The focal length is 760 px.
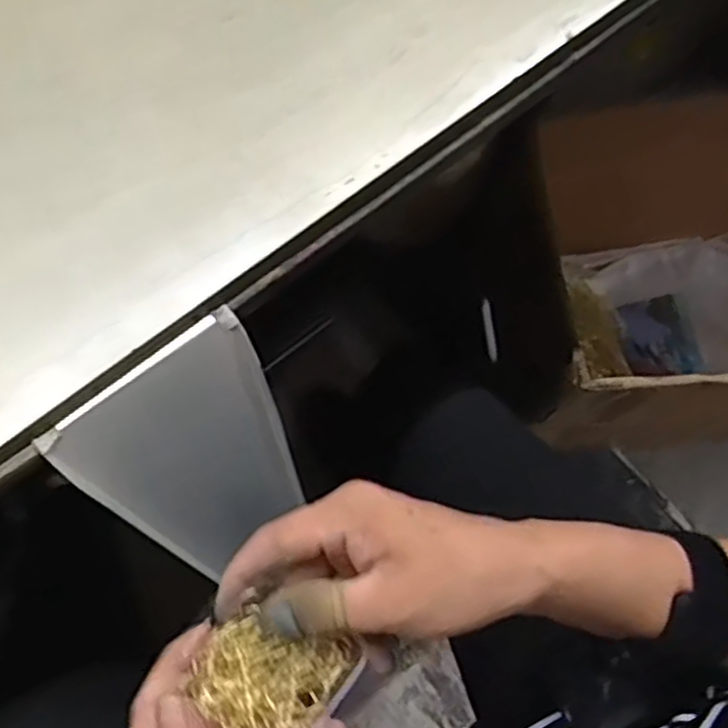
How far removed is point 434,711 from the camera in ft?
3.375

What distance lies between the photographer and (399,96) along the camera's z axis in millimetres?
430

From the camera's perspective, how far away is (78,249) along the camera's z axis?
39.0 centimetres

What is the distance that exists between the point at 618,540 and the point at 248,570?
0.538 ft

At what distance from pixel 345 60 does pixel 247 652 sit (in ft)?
1.044

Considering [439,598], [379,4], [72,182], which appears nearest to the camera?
[439,598]

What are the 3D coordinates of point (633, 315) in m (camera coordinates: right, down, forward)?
(0.431, -0.075, 1.277)

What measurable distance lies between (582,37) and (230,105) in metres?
0.205

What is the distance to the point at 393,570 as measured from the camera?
301mm

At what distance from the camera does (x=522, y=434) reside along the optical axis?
0.670 meters

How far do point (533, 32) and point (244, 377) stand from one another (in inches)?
9.86

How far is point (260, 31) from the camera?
437 mm

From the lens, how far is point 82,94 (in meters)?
0.423

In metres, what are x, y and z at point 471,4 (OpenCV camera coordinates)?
(0.060, -0.203, 0.458)

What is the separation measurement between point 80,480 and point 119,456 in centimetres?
2.3

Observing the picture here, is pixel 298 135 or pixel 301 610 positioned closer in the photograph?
pixel 301 610

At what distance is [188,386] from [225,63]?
0.181 meters

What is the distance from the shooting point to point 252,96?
0.425 m

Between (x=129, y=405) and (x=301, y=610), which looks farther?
(x=129, y=405)

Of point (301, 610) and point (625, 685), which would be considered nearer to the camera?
point (301, 610)

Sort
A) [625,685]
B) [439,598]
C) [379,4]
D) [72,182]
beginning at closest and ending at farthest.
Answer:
[439,598], [625,685], [72,182], [379,4]

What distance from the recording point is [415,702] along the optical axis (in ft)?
3.379

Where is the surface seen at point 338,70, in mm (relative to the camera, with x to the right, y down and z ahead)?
(-15, -161, 435)
